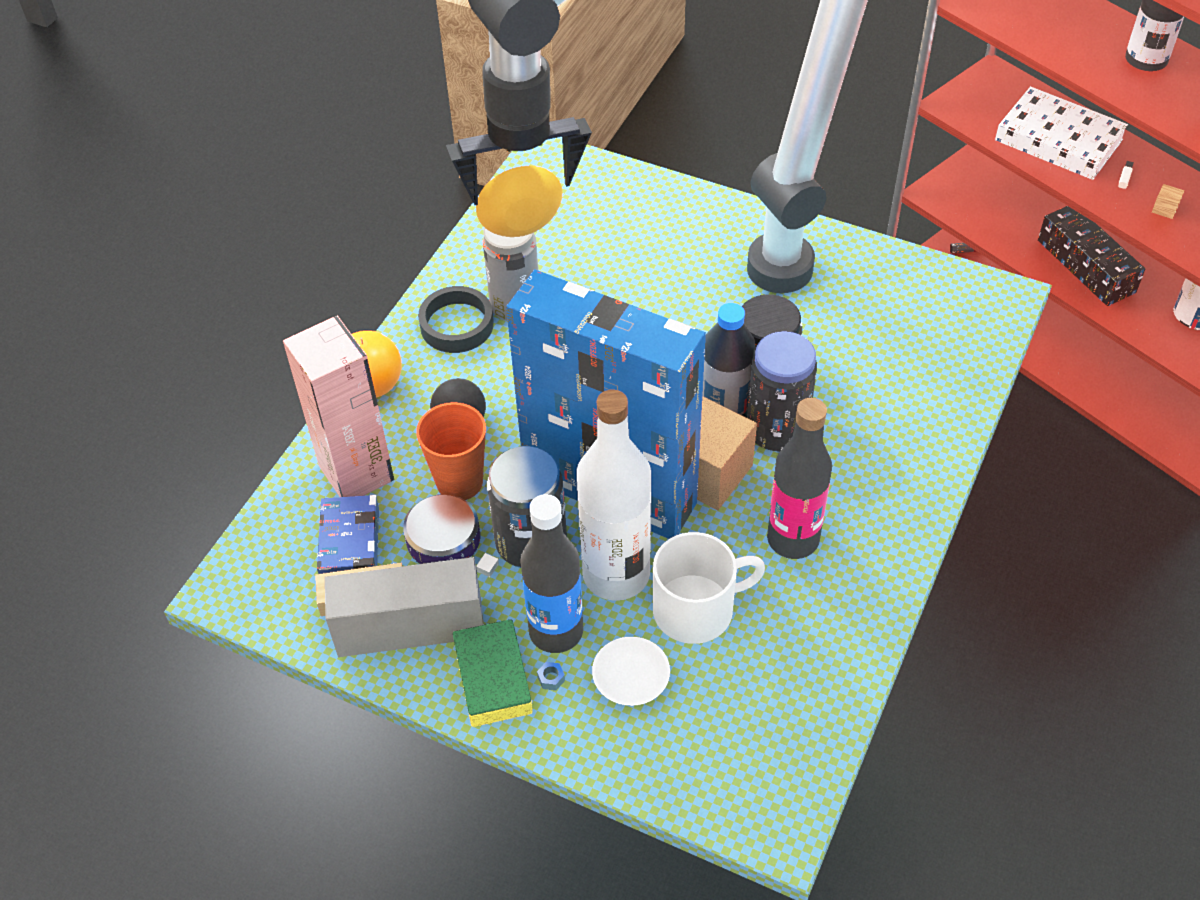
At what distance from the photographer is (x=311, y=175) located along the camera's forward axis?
3.303 metres

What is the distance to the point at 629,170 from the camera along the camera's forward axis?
2.069m

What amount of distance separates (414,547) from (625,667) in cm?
27.3

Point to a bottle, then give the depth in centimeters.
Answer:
[551, 580], 148.9 centimeters

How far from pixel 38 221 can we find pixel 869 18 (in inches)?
78.62

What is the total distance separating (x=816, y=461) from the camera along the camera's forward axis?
1544mm

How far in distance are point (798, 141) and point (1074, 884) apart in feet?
4.146

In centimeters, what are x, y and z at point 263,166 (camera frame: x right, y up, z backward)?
(-75.6, 63.7, -332.5)

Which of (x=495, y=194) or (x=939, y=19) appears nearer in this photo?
(x=495, y=194)

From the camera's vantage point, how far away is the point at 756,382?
1684 millimetres

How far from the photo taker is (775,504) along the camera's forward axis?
161.4cm

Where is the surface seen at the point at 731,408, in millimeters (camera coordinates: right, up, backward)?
(156, 49, -1759)

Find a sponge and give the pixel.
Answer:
[492, 673]

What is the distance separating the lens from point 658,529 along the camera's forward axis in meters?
1.684

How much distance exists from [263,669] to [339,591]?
3.451 ft

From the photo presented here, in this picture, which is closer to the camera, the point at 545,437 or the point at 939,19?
the point at 545,437

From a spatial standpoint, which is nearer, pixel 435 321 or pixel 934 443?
pixel 934 443

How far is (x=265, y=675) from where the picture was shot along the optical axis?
99.74 inches

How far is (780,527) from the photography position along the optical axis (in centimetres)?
163.3
